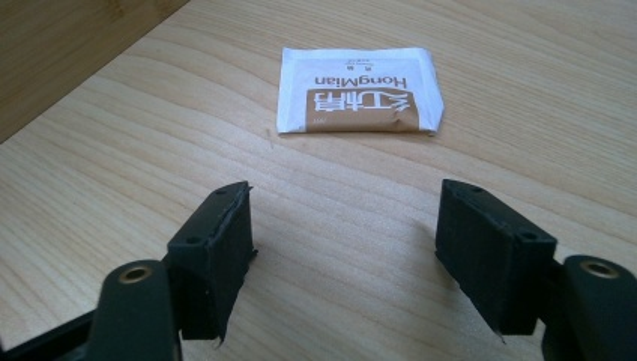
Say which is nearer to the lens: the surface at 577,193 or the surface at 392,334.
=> the surface at 392,334
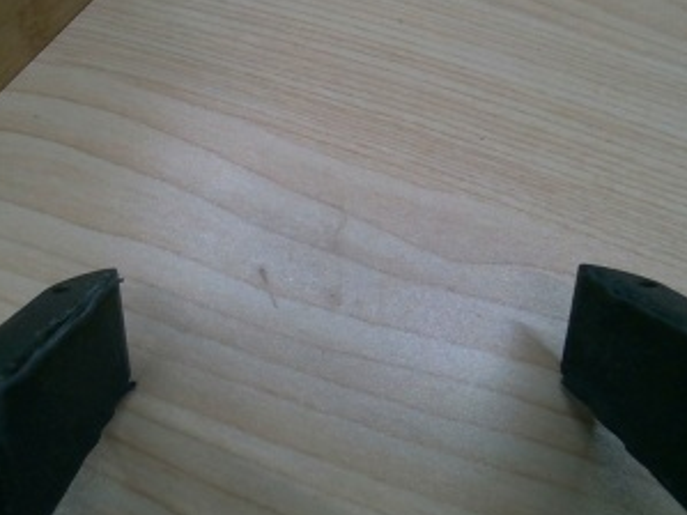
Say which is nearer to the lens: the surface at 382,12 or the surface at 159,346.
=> the surface at 159,346
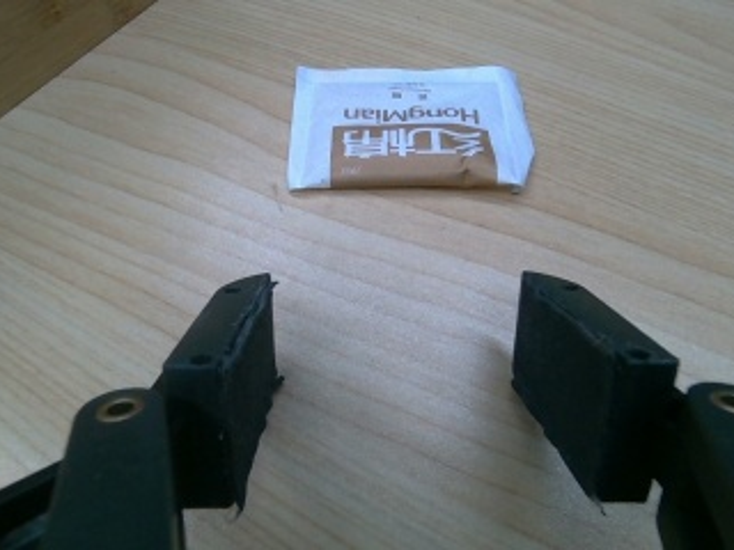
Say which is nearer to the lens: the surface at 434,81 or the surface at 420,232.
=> the surface at 420,232
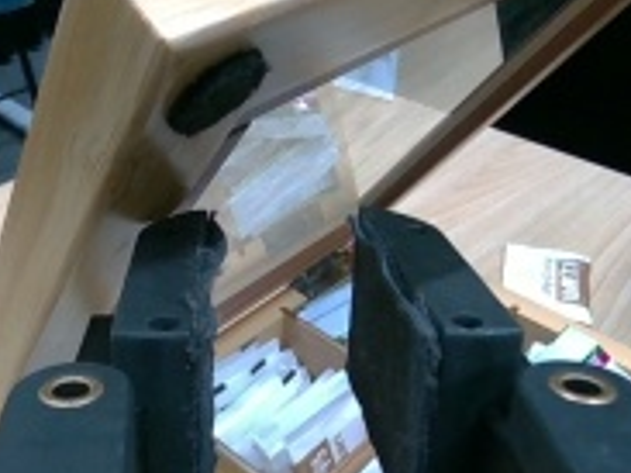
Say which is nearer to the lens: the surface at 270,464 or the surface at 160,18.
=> the surface at 160,18
